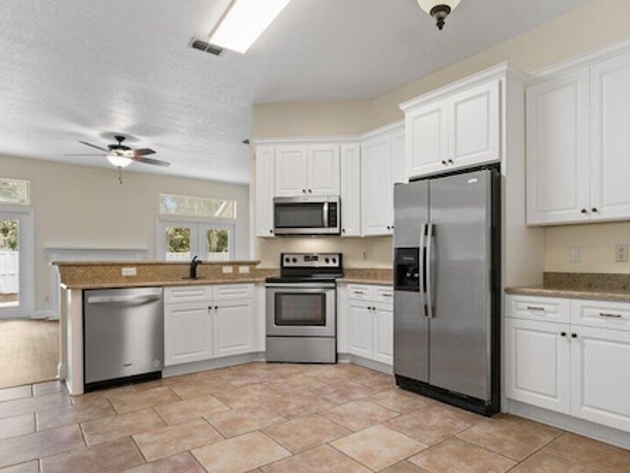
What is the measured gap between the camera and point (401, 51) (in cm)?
383

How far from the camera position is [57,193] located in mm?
8590

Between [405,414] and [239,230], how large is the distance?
842 cm

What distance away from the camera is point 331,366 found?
14.0 feet

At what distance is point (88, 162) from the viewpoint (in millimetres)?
8642

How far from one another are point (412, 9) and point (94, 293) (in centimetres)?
344

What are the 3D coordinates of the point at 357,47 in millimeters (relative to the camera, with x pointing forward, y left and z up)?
(3796, -400, 1675)

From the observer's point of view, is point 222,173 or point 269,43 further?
point 222,173

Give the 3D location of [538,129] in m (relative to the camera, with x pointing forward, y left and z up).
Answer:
(3.00, -1.68, 0.80)

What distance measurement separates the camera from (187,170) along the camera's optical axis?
30.5 ft

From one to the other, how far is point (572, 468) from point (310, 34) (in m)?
3.61

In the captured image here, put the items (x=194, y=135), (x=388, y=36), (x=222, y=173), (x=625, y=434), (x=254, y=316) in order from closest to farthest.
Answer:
(x=625, y=434) → (x=388, y=36) → (x=254, y=316) → (x=194, y=135) → (x=222, y=173)

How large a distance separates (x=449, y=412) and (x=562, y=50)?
9.50 ft

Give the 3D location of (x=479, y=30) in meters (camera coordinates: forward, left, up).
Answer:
(3.38, -1.36, 1.69)

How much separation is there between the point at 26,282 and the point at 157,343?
5.66 meters

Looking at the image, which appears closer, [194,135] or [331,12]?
[331,12]

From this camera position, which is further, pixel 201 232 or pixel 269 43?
pixel 201 232

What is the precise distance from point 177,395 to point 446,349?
2216 mm

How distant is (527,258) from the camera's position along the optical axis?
3025 millimetres

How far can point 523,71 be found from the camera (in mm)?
3125

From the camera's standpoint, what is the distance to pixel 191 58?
13.7 ft

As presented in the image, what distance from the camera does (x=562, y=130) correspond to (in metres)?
2.85

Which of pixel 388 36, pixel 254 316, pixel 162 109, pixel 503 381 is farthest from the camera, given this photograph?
pixel 162 109
